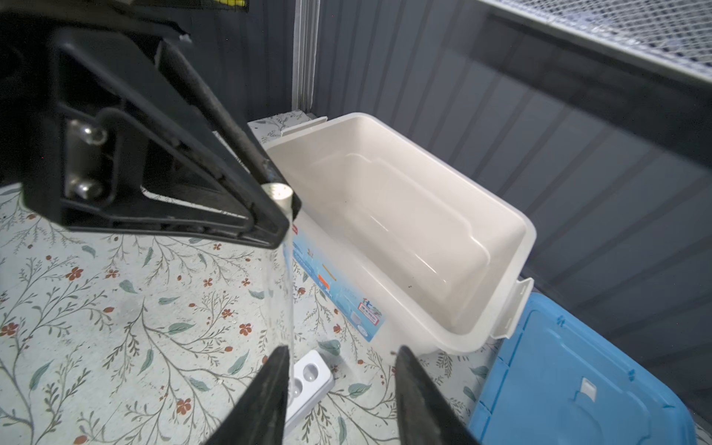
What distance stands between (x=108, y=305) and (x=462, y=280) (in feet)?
1.700

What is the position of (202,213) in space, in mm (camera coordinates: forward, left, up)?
(101, 57, 1)

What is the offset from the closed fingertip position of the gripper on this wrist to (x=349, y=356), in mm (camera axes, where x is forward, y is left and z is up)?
(254, -11, -133)

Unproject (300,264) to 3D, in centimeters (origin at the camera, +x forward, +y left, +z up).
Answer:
(42.7, 7.3, -7.7)

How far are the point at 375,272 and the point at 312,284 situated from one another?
0.644ft

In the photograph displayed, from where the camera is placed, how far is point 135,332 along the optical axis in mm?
323

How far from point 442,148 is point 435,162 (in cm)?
18.0

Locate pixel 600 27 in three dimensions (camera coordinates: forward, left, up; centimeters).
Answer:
(25.1, -26.0, 17.8)

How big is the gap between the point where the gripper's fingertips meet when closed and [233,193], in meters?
0.072

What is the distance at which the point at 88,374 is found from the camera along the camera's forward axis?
0.946 feet

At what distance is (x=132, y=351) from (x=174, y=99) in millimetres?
362

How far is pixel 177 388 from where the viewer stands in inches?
11.58

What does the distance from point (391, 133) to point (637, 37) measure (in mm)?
271

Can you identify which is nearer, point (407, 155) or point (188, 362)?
point (188, 362)

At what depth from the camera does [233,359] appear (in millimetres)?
322

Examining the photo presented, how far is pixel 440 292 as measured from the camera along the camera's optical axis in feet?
1.419

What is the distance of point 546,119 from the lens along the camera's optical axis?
396mm

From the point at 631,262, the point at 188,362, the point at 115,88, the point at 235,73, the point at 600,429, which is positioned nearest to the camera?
the point at 115,88

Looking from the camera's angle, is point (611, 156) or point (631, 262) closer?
point (611, 156)

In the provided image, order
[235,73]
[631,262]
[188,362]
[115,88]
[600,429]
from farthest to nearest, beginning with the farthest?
[235,73]
[631,262]
[600,429]
[188,362]
[115,88]

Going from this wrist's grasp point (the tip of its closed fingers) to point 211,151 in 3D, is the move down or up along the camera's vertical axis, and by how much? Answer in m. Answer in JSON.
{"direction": "up", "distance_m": 0.071}

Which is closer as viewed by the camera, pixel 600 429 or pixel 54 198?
pixel 54 198

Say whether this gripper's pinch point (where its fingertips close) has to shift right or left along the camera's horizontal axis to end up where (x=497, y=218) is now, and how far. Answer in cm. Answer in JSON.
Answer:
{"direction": "right", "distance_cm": 22.0}

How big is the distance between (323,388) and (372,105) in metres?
0.574

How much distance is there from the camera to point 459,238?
0.403 m

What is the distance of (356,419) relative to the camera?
0.304 meters

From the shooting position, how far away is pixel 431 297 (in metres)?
0.425
